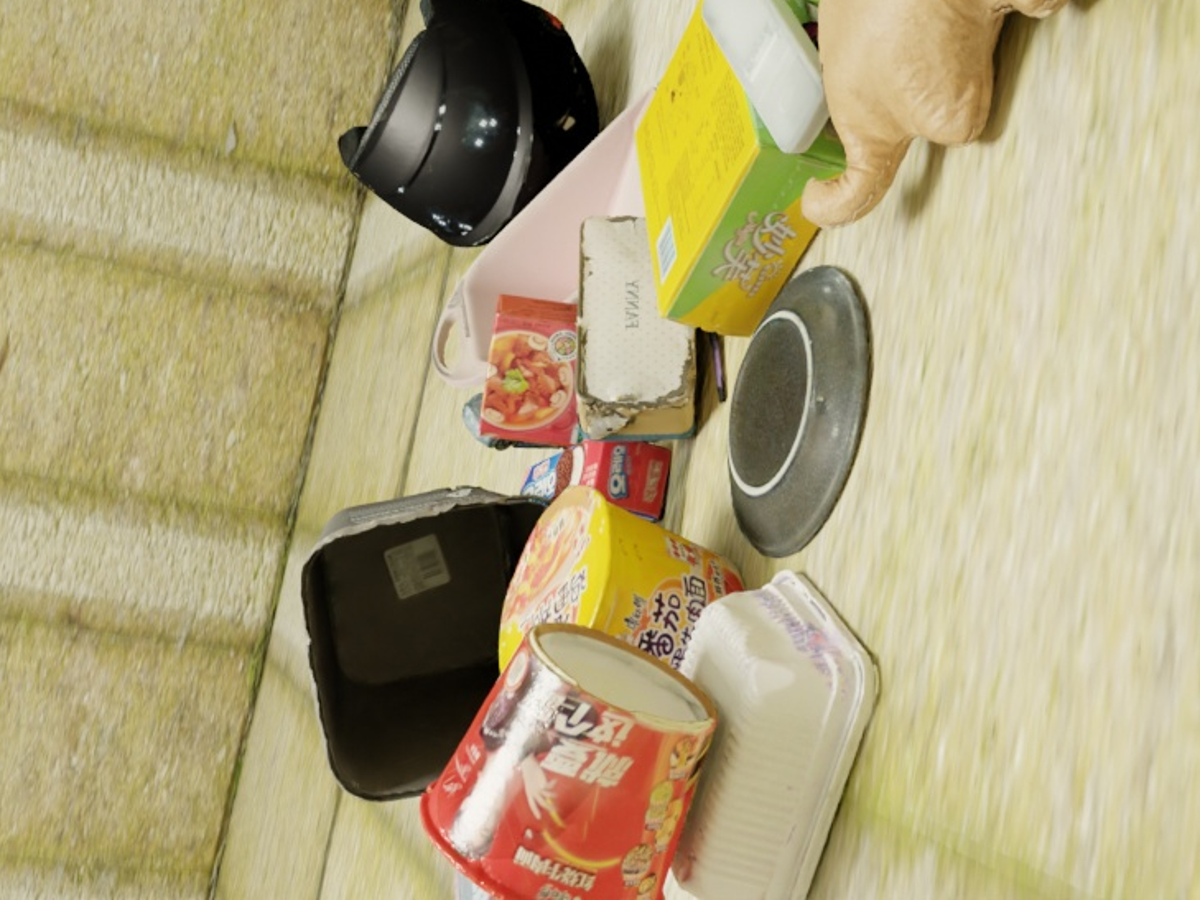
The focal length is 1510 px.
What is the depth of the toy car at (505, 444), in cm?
125.3
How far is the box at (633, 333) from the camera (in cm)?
108.7
